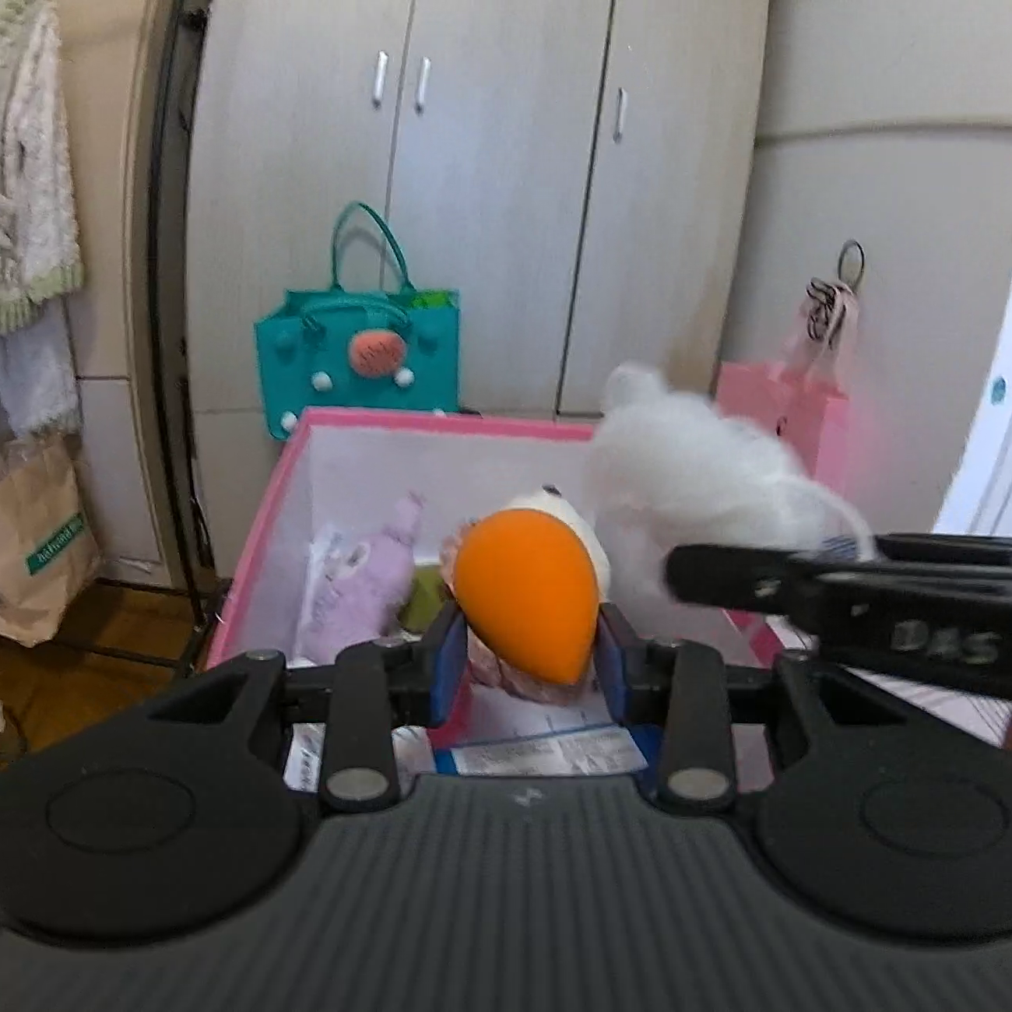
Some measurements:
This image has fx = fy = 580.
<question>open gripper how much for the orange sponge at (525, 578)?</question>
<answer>1.5 in</answer>
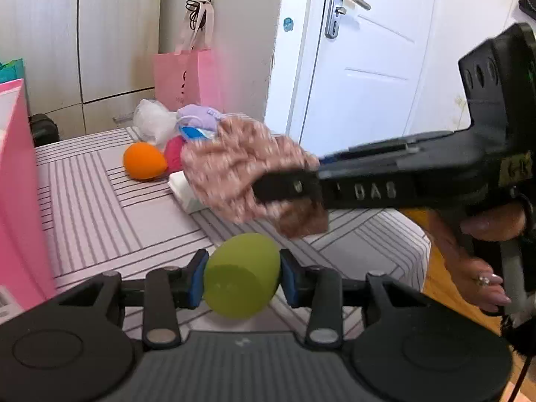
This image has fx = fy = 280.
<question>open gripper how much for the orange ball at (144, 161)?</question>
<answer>1.6 in</answer>
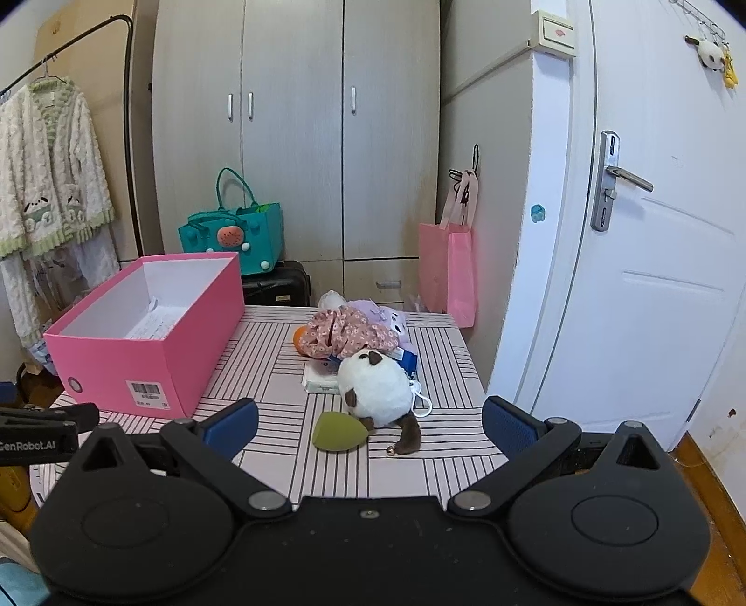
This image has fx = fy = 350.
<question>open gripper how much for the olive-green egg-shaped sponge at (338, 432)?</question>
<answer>2.2 in</answer>
